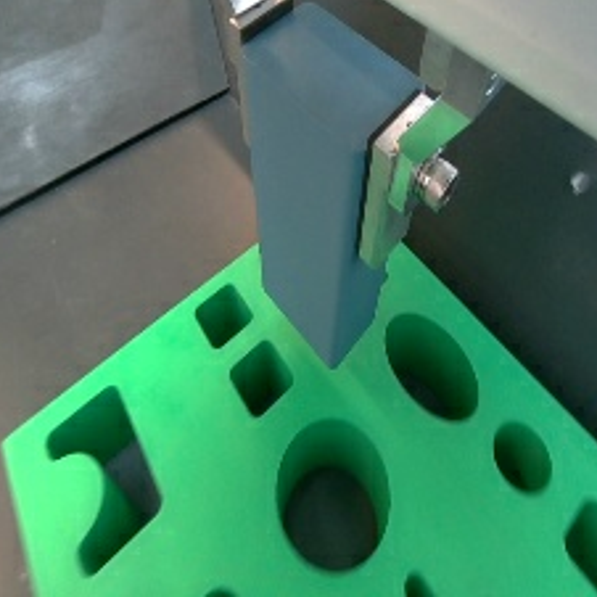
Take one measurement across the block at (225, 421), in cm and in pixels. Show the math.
Physical size ≈ 27.6 cm
Opposite edges: (30, 421), (574, 421)
Size in pixels = 574 - 30 = 544 px
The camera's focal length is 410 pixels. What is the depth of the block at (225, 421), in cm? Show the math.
Depth = focal length × physical size / size in pixels = 410 × 27.6 / 544 = 20.8 cm
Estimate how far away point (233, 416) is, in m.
0.21
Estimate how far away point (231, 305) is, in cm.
26.3
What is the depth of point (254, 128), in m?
0.14
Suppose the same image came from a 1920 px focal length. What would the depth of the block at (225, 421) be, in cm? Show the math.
Depth = focal length × physical size / size in pixels = 1920 × 27.6 / 544 = 97.4 cm
